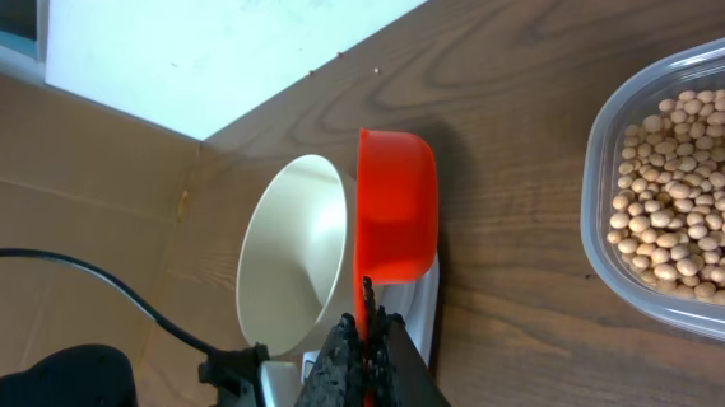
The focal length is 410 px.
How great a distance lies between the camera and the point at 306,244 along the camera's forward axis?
41.5cm

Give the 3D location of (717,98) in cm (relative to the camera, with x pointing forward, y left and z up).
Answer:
(17.9, -15.3, 4.5)

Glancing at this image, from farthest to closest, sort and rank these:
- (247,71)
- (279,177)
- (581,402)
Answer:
(247,71), (279,177), (581,402)

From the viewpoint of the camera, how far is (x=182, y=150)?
1.035 meters

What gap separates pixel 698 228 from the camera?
16.7 centimetres

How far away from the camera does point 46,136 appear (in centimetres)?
86.8

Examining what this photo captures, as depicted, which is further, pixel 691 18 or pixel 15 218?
pixel 15 218

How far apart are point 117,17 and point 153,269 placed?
0.588 metres

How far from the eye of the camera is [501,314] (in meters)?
0.287

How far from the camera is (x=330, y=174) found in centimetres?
34.3

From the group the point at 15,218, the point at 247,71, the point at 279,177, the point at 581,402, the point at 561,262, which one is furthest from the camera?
the point at 15,218

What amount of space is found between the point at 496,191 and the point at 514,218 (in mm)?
28

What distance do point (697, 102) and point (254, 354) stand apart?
26.6 centimetres

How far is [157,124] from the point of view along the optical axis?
995 millimetres

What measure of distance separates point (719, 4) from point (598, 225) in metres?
0.167

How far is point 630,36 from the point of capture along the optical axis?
274 mm

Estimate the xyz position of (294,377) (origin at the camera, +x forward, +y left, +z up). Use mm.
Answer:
(253, 42, -107)

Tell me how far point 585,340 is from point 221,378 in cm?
21.7

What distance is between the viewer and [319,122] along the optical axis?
0.584 meters

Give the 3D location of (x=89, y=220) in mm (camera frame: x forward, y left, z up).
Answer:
(907, 610, -39)

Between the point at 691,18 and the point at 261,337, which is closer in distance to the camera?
the point at 691,18

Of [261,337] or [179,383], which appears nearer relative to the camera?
[261,337]

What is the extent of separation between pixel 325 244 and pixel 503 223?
17.4 centimetres
